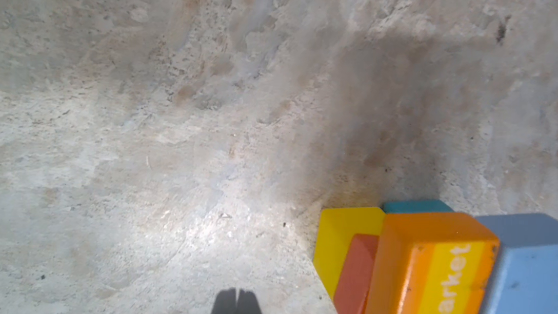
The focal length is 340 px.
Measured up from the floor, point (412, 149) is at 0.000 m.
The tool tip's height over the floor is 0.057 m.
